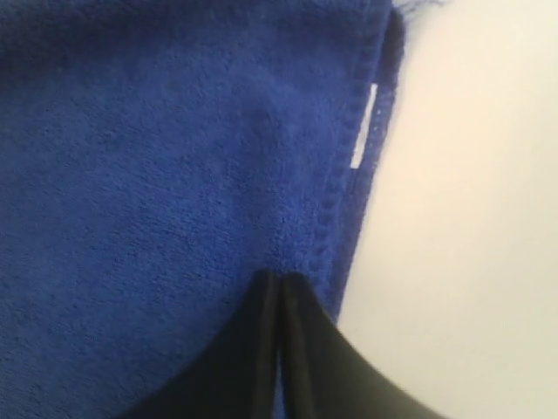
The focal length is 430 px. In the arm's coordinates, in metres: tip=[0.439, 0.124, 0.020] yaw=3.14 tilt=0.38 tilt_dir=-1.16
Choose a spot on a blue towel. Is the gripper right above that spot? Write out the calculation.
Blue towel: pixel (179, 133)
Where the gripper would land: (279, 297)
Error right in the image ≈ -0.031 m
Error up in the image ≈ 0.048 m
Image right, in the arm's axes = (cos(yaw), sin(yaw)) = (cos(3.14), sin(3.14)) = (-1.000, 0.002)
Image up, in the arm's axes = (-sin(yaw), cos(yaw)) = (-0.002, -1.000)
Move = error right × image right + error up × image up = -0.031 × (-1.000, 0.002) + 0.048 × (-0.002, -1.000) = (0.031, -0.048) m
New position = tip + move = (0.439, 0.124) + (0.031, -0.048) = (0.470, 0.076) m
Distance to move = √(0.031² + (-0.048)²) = 0.057 m
Lined up (within 0.02 m)? 0.057 ≥ 0.02, so no
